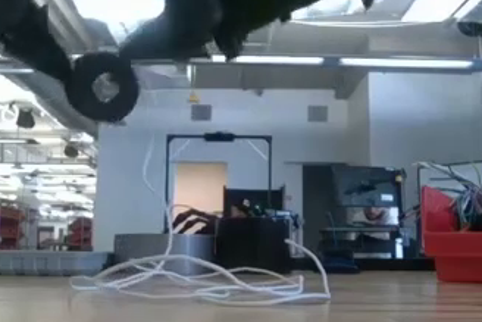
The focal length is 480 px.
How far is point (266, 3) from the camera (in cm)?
37.6
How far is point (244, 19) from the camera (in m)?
0.383
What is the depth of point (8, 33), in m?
0.422
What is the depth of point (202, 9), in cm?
31.4
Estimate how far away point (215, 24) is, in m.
0.331
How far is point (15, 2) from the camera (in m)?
0.368
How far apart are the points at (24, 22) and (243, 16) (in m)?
0.198
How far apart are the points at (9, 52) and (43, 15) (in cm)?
4.6
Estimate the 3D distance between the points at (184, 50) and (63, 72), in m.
0.150
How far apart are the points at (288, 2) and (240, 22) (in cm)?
4.0
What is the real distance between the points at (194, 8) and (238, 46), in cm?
14.8
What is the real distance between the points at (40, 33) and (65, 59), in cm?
3.2
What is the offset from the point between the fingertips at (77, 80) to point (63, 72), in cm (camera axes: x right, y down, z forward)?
-0.9, -0.3, -1.5
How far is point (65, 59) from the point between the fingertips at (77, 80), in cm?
2.5
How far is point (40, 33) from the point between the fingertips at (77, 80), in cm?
5.6
